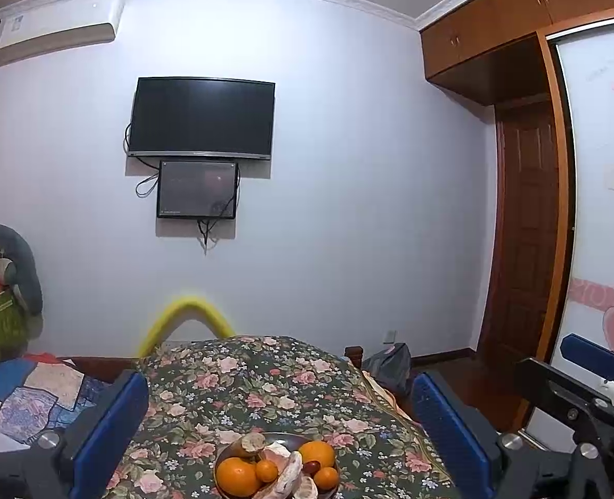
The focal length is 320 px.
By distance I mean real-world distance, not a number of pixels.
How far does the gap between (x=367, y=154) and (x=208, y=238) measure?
1039 millimetres

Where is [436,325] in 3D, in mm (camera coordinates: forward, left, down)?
(2186, -972, 542)

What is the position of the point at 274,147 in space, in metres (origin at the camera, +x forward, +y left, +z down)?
(1.667, 0.169, -0.557)

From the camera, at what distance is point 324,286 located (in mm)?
1841

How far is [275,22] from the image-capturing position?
1.59m

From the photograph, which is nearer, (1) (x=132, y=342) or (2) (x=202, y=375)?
(2) (x=202, y=375)

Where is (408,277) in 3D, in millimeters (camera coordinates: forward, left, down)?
(2034, -670, 174)

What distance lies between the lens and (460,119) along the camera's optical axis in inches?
81.69

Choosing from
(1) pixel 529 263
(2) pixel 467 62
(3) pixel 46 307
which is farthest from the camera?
(1) pixel 529 263

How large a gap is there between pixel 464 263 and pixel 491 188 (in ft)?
2.11

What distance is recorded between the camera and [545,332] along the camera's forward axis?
3.605 feet

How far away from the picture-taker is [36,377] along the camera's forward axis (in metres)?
0.71

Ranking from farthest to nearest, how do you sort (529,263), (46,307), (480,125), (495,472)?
(480,125) > (529,263) > (46,307) > (495,472)

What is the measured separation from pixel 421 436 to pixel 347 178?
150.2cm

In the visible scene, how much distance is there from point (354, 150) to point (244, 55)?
0.85 meters

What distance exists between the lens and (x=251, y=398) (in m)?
0.67

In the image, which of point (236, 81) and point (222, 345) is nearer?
point (222, 345)

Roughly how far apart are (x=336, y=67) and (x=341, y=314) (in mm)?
1522

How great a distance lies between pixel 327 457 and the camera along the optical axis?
1.347 ft

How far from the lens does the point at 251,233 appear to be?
65.83 inches

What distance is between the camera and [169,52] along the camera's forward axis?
1.42 m

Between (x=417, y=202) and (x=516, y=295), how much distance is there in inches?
39.01

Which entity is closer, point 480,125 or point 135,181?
point 135,181
